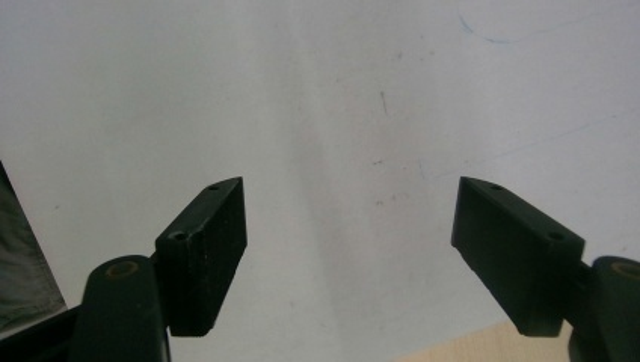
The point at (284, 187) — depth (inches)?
8.3 inches.
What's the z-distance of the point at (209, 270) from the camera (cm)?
7.4 centimeters.
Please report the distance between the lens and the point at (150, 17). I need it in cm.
19.1 centimeters.
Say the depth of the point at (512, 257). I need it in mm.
77 millimeters.
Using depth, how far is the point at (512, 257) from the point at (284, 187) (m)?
0.151 meters.
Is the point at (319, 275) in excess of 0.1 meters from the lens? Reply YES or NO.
YES.
